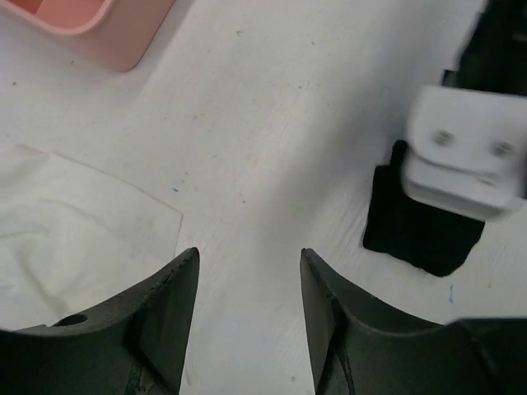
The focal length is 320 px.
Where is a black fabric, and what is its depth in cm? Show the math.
Pixel: (431, 238)
Edges: (373, 182), (456, 268)
Apparent span = √((456 − 373)² + (268 − 182)²) = 120 px
Real span ≈ 9.8 cm
Depth = focal length × real span ÷ apparent span = 320 × 9.8 ÷ 120 = 26.1 cm
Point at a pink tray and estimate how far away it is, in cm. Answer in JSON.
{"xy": [112, 30], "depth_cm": 23.5}
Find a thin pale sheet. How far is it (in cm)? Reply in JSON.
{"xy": [83, 234], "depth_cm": 28.5}
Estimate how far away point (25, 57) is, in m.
0.295
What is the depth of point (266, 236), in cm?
29.0
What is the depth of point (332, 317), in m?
0.083
